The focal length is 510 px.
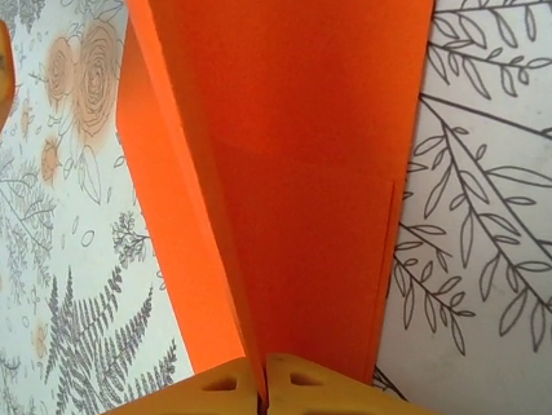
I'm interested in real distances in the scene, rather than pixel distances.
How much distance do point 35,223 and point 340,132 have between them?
194 mm

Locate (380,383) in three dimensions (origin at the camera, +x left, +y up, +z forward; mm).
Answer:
(-18, -30, 87)

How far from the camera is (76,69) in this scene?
7.69 inches

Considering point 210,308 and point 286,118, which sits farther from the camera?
point 210,308

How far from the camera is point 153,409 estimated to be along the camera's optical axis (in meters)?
0.072

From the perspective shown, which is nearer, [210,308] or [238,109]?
[238,109]

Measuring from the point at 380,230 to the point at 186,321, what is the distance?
67 millimetres

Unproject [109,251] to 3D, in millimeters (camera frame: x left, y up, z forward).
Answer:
(56, -15, 171)

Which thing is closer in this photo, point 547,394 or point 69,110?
point 547,394

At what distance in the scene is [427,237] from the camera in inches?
3.17

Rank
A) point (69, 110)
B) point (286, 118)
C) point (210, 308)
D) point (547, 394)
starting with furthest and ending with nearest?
point (69, 110)
point (210, 308)
point (286, 118)
point (547, 394)

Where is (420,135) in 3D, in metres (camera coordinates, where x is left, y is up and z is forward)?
(-0.023, 0.012, 0.081)

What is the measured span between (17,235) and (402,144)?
0.766 feet

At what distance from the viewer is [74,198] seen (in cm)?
19.6

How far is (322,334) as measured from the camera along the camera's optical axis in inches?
3.52

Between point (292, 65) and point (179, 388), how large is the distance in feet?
0.182

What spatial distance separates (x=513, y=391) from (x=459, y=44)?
50 mm

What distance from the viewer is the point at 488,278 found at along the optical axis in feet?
0.240

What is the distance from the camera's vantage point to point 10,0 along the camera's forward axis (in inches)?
10.74

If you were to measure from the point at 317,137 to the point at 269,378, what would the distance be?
0.040 meters

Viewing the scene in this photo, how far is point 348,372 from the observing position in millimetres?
89

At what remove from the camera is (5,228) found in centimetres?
27.5

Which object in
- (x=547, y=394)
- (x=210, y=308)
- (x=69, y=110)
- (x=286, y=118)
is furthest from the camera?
(x=69, y=110)
